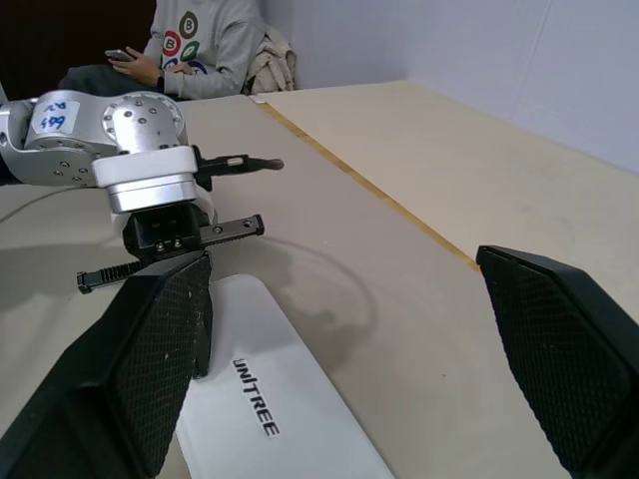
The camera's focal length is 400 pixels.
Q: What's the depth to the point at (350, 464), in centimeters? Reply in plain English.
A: From the lens, the point at (350, 464) is about 22.0 cm away.
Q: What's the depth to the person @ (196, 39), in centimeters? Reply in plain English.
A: From the lens, the person @ (196, 39) is about 125.7 cm away.
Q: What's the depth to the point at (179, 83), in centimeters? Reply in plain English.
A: From the lens, the point at (179, 83) is about 118.7 cm away.
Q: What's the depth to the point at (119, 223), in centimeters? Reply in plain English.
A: From the lens, the point at (119, 223) is about 24.5 cm away.
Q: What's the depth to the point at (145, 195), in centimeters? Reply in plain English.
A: From the lens, the point at (145, 195) is about 20.5 cm away.
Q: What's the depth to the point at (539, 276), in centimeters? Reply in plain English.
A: From the lens, the point at (539, 276) is about 7.6 cm away.
